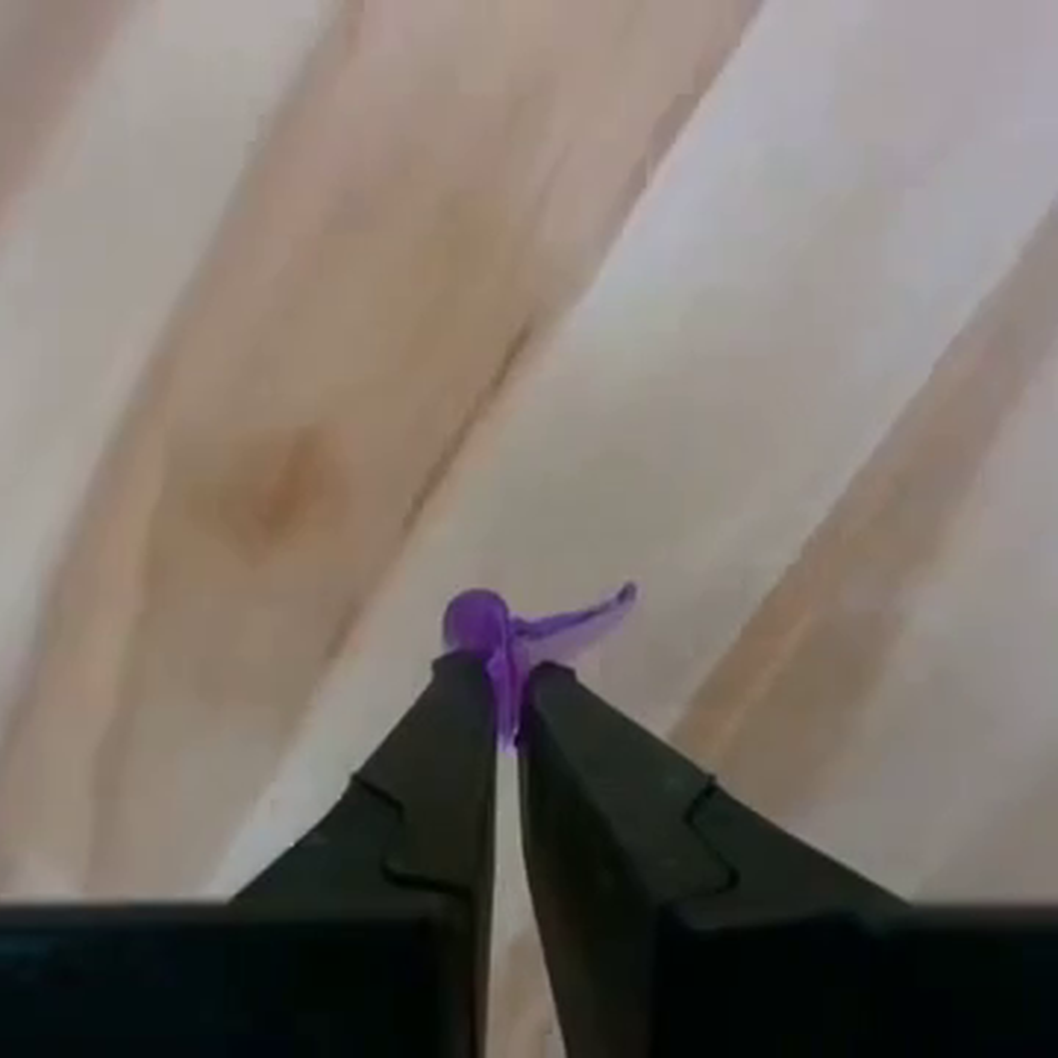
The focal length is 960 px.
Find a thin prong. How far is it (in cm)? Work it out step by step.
Position in the image: (589, 615)
Endpoints: (477, 588), (564, 662)
Apparent size = sqrt((564 - 477)^2 + (662 - 588)^2) = 114 px
Actual size: about 1.6 cm
Depth = focal length * actual size / apparent size = 960 * 1.6 / 114 = 13.5 cm
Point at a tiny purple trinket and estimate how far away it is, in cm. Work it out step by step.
Position in the image: (506, 624)
Endpoints: (477, 588), (564, 662)
Apparent size = sqrt((564 - 477)^2 + (662 - 588)^2) = 114 px
Actual size: about 1.6 cm
Depth = focal length * actual size / apparent size = 960 * 1.6 / 114 = 13.5 cm
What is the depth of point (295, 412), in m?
0.12
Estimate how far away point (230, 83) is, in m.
0.11
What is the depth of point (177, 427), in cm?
12.3
